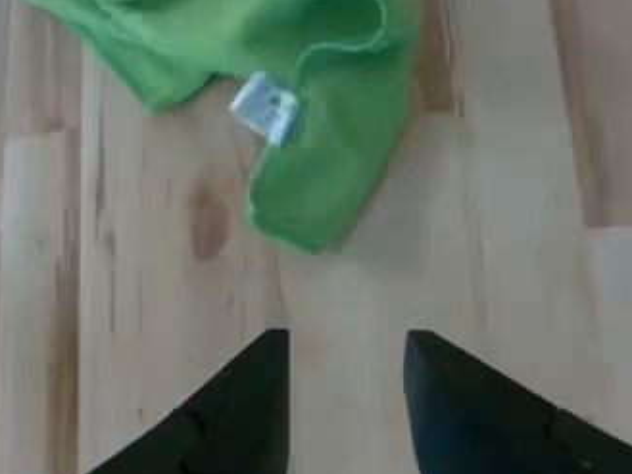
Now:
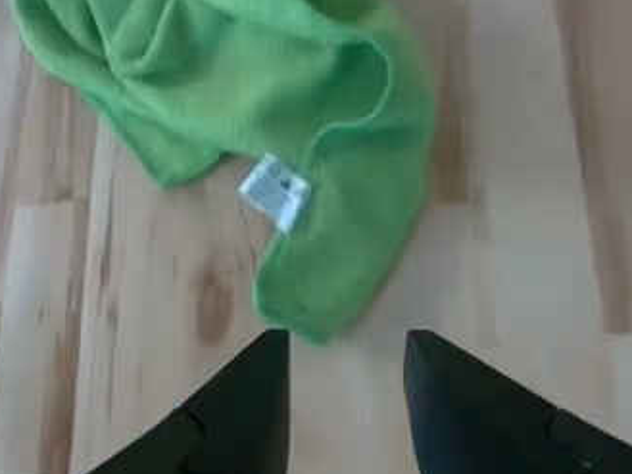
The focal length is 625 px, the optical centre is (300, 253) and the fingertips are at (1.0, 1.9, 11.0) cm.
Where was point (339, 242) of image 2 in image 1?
[328, 155]
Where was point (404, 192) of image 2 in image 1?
[389, 109]
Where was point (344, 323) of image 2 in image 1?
[335, 236]
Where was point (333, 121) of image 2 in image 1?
[318, 41]
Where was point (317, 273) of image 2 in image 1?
[308, 185]
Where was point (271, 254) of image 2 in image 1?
[263, 168]
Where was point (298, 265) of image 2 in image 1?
[289, 178]
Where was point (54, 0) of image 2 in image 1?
out of view
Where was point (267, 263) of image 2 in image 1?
[259, 178]
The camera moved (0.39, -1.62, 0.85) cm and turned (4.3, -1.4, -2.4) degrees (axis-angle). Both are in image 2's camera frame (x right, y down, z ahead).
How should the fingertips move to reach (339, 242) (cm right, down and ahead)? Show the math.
Same point in image 1: (328, 155)
Lens distortion: small
With the camera's turn undone = (328, 155) rotated by (-4.3, 1.4, 2.4) degrees = (346, 204)
Disparity in y = 204 − 242 = -38 px
Pixels from centre = 204 − 253 = -49 px
Depth = (focal length × move down − pixels from centre × move ahead) ÷ disparity = (625 × (-1.62) − (-49) × 0.85) ÷ (-38) = (-1012.5 − (-41.65)) ÷ (-38) = -970.85 ÷ (-38) = 25.5 cm
Right of the camera = (x − centre x) × depth ÷ focal length = (339 − 300) × 25.5 ÷ 625 = 1.6 cm
Down from the camera = (y − centre y) × depth ÷ focal length = (242 − 253) × 25.5 ÷ 625 = -0.4 cm
Offset = (right, down, depth) − fingertips = (1.6, -0.4, 25.5) − (1.0, 1.9, 11.0) = (0.6, -2.3, 14.5) cm
Is that point where the fingertips would close? no
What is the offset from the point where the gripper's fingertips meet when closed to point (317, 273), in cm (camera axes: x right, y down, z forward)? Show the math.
Same point in image 1: (308, 185)
Lens distortion: small
With the camera's turn undone = (308, 185) rotated by (-4.3, 1.4, 2.4) degrees = (325, 233)
Disparity in y = 233 − 273 = -40 px
Pixels from centre = 233 − 253 = -20 px
Depth = (focal length × move down − pixels from centre × move ahead) ÷ disparity = (625 × (-1.62) − (-20) × 0.85) ÷ (-40) = (-1012.5 − (-17)) ÷ (-40) = -995.5 ÷ (-40) = 24.9 cm
Right of the camera = (x − centre x) × depth ÷ focal length = (317 − 300) × 24.9 ÷ 625 = 0.7 cm
Down from the camera = (y − centre y) × depth ÷ focal length = (273 − 253) × 24.9 ÷ 625 = 0.8 cm
Offset = (right, down, depth) − fingertips = (0.7, 0.8, 24.9) − (1.0, 1.9, 11.0) = (-0.3, -1.1, 13.9) cm
Is that point where the fingertips would close? no
